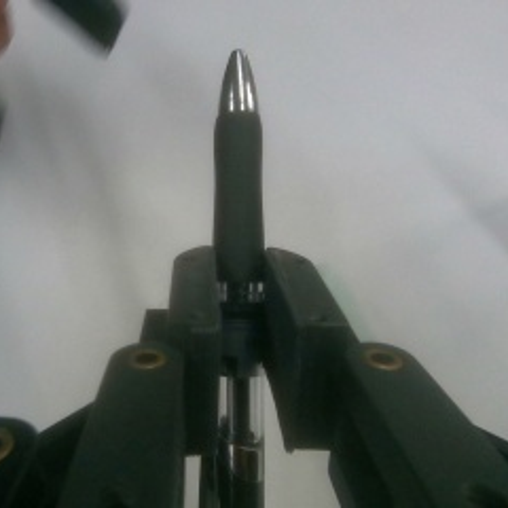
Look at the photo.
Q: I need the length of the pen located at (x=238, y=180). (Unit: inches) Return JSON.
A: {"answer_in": 1.8}
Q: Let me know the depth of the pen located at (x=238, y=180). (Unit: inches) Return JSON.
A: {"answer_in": 3.4}
